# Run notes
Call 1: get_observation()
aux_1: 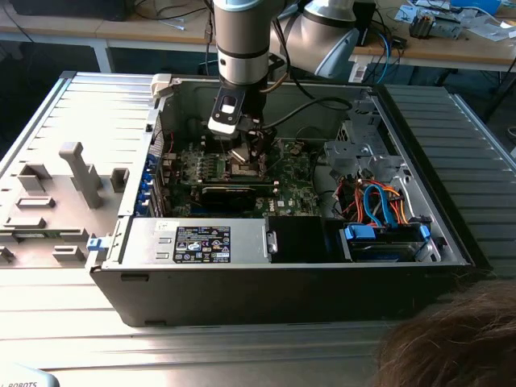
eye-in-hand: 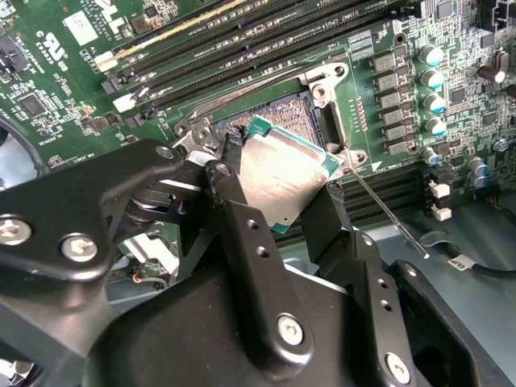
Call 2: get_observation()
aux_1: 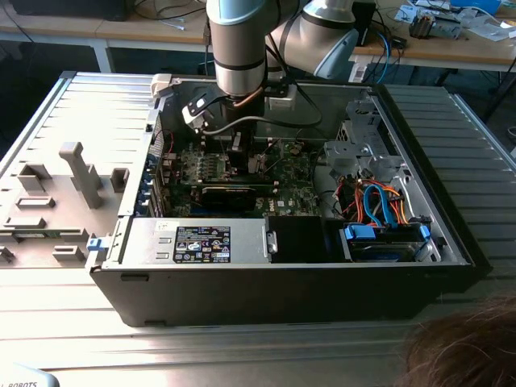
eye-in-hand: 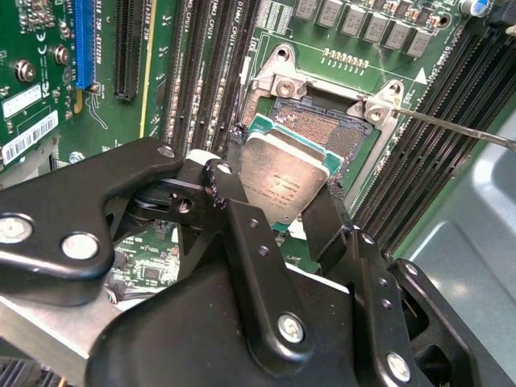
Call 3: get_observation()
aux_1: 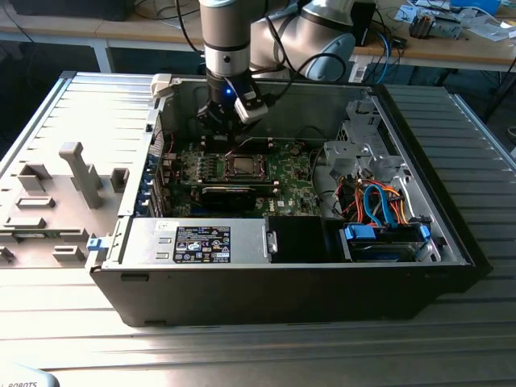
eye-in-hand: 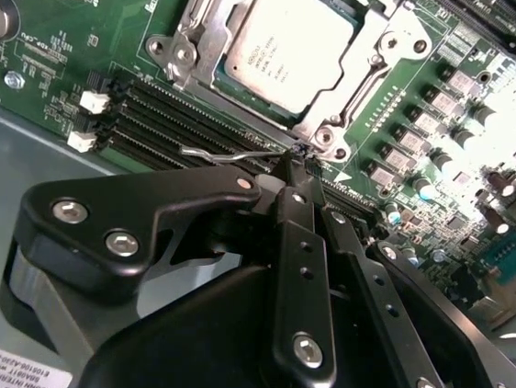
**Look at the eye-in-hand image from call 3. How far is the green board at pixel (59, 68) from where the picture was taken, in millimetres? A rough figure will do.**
163 mm, roughly.

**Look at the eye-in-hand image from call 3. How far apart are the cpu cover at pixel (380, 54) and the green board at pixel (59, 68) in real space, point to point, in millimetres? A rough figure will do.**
My estimate is 140 mm.

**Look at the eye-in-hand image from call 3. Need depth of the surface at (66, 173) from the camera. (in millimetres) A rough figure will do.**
It's roughly 166 mm from the lens.

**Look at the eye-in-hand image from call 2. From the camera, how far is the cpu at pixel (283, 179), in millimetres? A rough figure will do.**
Maybe 138 mm.

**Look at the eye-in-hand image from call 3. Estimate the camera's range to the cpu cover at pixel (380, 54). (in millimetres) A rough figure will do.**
It's 145 mm away.

